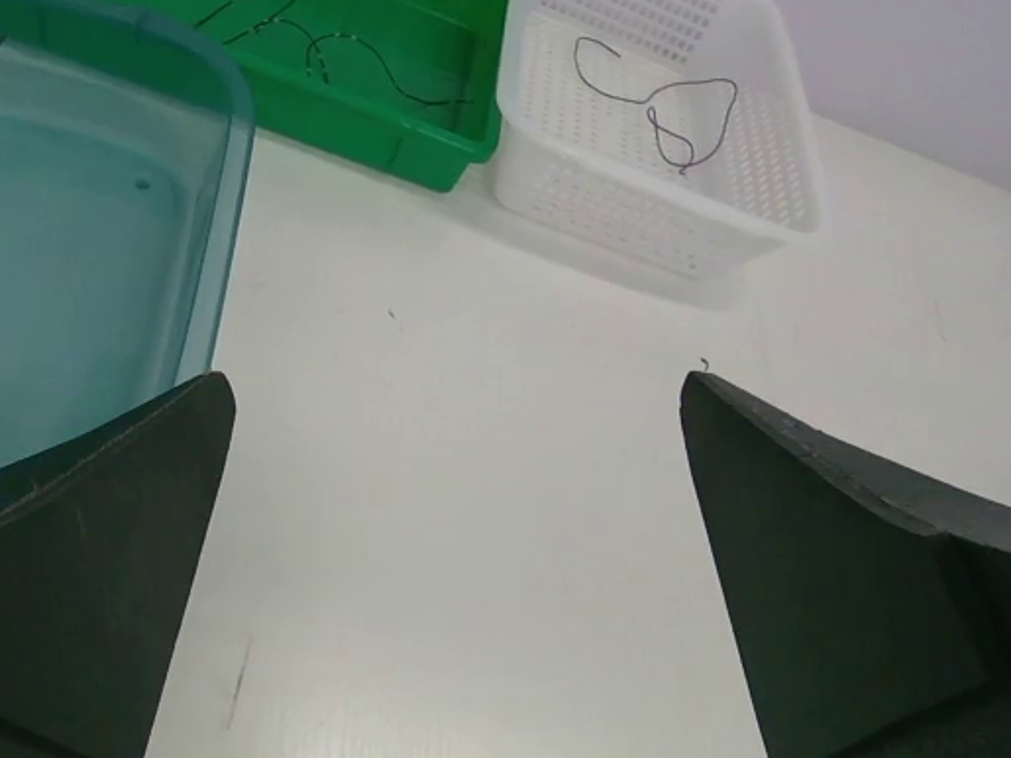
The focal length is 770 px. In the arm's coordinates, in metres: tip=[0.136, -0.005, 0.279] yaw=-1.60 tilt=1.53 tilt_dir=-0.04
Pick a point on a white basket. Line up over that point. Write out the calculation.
White basket: at (582, 167)
Where the gripper would land: (233, 683)
Error right in the image: about 0.161 m
Error up in the image: about 0.299 m
Image right, in the arm's axes = (cos(yaw), sin(yaw)) = (cos(-1.60), sin(-1.60)) = (-0.029, -1.000)
Image up, in the arm's axes = (-sin(yaw), cos(yaw)) = (1.000, -0.029)
Move = error right * image right + error up * image up = 0.161 * (-0.029, -1.000) + 0.299 * (1.000, -0.029) = (0.294, -0.170) m
New position = tip + move = (0.136, -0.005) + (0.294, -0.170) = (0.430, -0.175) m
Distance to move = sqrt(0.294^2 + (-0.170)^2) = 0.340 m
Lined up already (within 0.02 m)? 0.340 >= 0.02, so no
